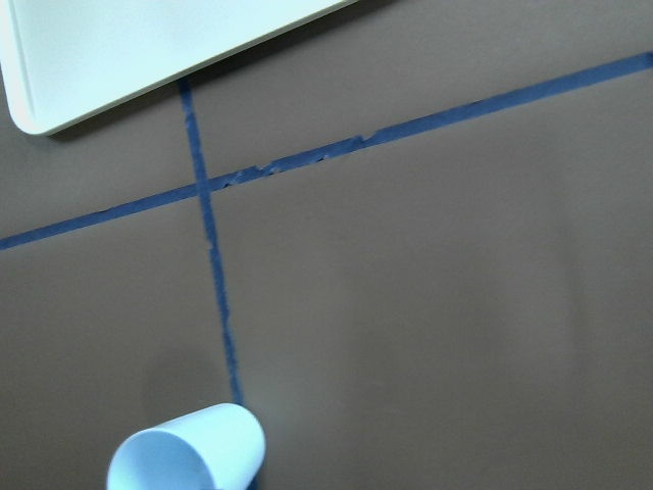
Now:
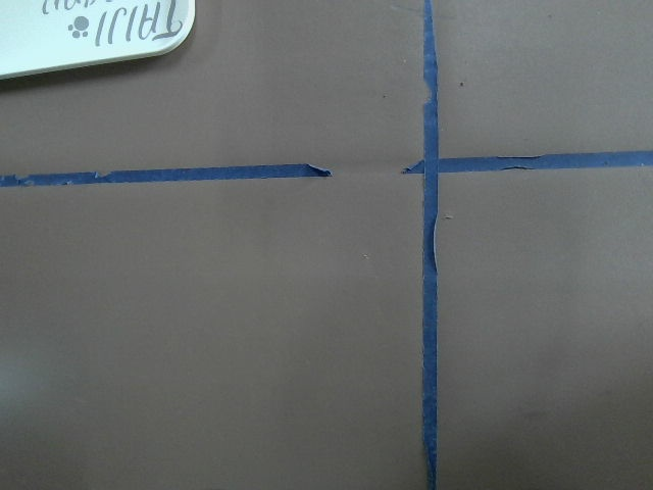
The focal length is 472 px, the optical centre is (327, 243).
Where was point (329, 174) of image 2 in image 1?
out of view
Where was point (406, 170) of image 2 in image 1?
out of view
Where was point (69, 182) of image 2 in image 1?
[323, 157]
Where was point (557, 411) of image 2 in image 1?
out of view
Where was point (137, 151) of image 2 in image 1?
[402, 101]
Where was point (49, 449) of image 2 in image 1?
[367, 476]
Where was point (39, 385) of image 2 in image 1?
[337, 401]
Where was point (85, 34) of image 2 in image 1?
out of view
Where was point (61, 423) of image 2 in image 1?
[376, 441]
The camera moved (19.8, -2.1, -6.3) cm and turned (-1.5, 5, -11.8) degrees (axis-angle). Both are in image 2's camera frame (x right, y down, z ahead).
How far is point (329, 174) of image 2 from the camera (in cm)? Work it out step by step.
In image 1: out of view, so can't triangulate
Depth ≈ 35.2 cm
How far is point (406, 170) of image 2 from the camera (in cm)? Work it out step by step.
In image 1: out of view, so can't triangulate
Depth ≈ 34.1 cm
